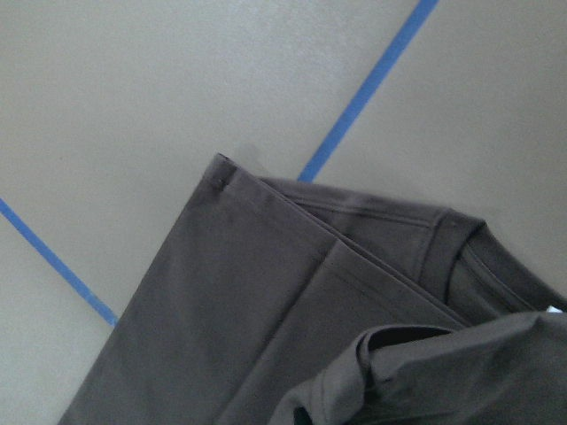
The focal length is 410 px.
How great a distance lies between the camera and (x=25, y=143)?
0.358 metres

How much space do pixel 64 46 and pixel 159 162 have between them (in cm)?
14.0

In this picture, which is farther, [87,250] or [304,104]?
[87,250]

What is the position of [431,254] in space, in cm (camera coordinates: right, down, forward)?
(9.0, 2.7, 25.1)

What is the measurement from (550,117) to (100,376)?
0.365m

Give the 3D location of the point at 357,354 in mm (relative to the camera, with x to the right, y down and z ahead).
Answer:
(32, 64, 182)

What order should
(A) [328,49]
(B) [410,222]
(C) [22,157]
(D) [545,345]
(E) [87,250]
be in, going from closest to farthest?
1. (D) [545,345]
2. (B) [410,222]
3. (A) [328,49]
4. (E) [87,250]
5. (C) [22,157]

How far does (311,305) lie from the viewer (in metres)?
0.273

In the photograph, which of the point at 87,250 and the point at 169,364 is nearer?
the point at 169,364

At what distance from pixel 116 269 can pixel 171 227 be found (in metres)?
0.060

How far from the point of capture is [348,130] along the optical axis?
0.884 feet

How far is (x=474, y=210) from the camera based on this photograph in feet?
0.804

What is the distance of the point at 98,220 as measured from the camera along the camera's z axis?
1.086ft

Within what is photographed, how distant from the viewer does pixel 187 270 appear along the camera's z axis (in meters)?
0.304

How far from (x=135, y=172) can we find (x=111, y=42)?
0.110 m

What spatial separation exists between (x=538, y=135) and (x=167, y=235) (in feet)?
0.831

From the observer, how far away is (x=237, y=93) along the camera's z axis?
0.295 metres

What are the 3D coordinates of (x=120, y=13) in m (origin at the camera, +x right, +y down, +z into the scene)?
(-0.132, -0.159, 0.329)

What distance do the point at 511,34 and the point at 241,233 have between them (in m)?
0.210

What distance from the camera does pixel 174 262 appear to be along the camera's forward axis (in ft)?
1.009

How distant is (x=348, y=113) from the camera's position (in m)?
0.270

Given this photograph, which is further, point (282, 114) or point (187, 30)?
point (187, 30)

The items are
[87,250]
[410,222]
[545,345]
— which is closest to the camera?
[545,345]
